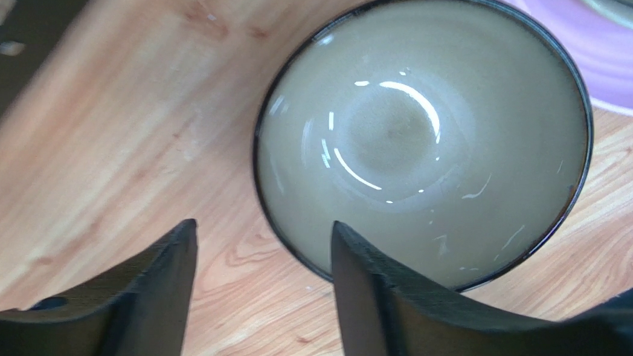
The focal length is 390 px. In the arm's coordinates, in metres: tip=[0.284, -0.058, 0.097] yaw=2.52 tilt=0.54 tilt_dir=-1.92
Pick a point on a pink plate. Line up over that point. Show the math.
Pink plate: pixel (605, 45)
Where the gripper would land: (273, 208)
Error right in the picture ≈ 0.144 m
Error up in the picture ≈ 0.069 m
Picture right, in the arm's axes = (cos(yaw), sin(yaw)) = (cos(2.52), sin(2.52)) = (-0.813, 0.582)
Picture up, in the arm's axes = (-sin(yaw), cos(yaw)) = (-0.582, -0.813)
Move = error right · picture right + error up · picture up = 0.144 · (-0.813, 0.582) + 0.069 · (-0.582, -0.813) = (-0.157, 0.028) m
New position = tip + move = (0.284, -0.058) + (-0.157, 0.028) = (0.127, -0.030) m
Distance to move = √((-0.157)² + 0.028²) = 0.159 m
Lined up to begin with (within 0.02 m)? 0.159 ≥ 0.02, so no
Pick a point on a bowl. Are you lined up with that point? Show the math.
Bowl: pixel (422, 145)
Where the gripper would land: (273, 208)
Error right in the picture ≈ 0.070 m
Error up in the picture ≈ 0.018 m
Picture right, in the arm's axes = (cos(yaw), sin(yaw)) = (cos(2.52), sin(2.52)) = (-0.813, 0.582)
Picture up, in the arm's axes = (-sin(yaw), cos(yaw)) = (-0.582, -0.813)
Move = error right · picture right + error up · picture up = 0.070 · (-0.813, 0.582) + 0.018 · (-0.582, -0.813) = (-0.067, 0.026) m
New position = tip + move = (0.284, -0.058) + (-0.067, 0.026) = (0.217, -0.032) m
Distance to move = √((-0.067)² + 0.026²) = 0.072 m
Lined up (within 0.02 m)? 0.072 ≥ 0.02, so no
